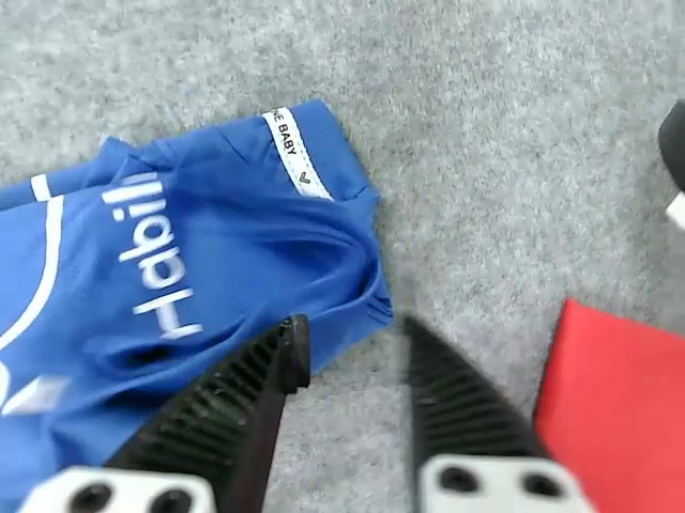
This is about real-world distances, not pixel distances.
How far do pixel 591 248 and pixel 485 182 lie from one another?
0.214ft

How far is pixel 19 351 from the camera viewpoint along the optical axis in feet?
0.592

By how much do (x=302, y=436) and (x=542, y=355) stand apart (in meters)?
0.122

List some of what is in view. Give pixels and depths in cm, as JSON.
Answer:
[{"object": "blue shirt", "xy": [214, 267], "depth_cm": 19.9}, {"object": "red shirt", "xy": [621, 395], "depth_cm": 23.2}]

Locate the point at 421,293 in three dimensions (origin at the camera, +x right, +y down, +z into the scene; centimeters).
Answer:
(4.3, 2.0, 23.0)

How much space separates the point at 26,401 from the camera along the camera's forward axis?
18.1 cm

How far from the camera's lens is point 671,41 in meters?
0.261

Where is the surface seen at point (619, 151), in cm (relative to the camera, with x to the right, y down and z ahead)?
(14.9, -5.1, 25.2)

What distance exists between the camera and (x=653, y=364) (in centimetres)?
23.5

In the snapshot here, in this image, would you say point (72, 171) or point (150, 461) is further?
point (72, 171)

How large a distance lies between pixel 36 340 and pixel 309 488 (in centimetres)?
12.8

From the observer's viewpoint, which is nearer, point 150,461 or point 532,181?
point 150,461

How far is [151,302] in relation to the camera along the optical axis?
0.631ft

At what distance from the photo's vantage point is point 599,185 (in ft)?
0.816

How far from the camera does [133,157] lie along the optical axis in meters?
0.197

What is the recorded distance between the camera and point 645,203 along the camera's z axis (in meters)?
0.254

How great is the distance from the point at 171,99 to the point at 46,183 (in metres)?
0.062

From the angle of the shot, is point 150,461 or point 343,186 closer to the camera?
point 150,461
